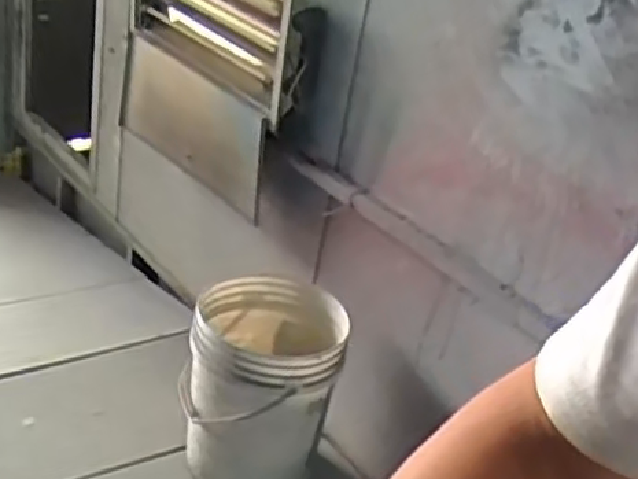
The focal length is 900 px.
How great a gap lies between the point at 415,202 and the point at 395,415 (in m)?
0.438

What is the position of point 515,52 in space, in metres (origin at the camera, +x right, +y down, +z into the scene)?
(0.300, -0.290, 1.491)

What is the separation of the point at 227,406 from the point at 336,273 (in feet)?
1.166

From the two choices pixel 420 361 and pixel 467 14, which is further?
pixel 420 361

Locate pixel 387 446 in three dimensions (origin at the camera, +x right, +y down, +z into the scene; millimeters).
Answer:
(137, 424, 1874)

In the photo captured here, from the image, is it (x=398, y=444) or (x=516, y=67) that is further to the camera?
(x=398, y=444)

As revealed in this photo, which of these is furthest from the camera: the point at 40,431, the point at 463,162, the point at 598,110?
the point at 40,431

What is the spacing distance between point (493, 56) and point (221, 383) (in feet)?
2.380

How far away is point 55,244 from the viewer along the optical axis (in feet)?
8.763

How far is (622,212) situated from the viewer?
53.46 inches

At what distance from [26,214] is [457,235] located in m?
1.676

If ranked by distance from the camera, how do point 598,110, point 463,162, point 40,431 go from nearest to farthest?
point 598,110 → point 463,162 → point 40,431

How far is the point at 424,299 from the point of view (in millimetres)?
1708

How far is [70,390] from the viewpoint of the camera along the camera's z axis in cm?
197.8

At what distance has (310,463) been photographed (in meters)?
1.814

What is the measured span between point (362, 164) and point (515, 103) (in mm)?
432

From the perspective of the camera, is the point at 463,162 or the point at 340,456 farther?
the point at 340,456

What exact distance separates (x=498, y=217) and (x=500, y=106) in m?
0.181

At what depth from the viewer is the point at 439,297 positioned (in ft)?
5.505

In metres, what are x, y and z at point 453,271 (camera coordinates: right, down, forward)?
(0.229, 0.056, 1.626)

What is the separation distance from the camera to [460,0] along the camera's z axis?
1.556 m

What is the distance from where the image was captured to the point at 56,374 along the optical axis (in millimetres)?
2008

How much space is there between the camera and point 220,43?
2011 mm
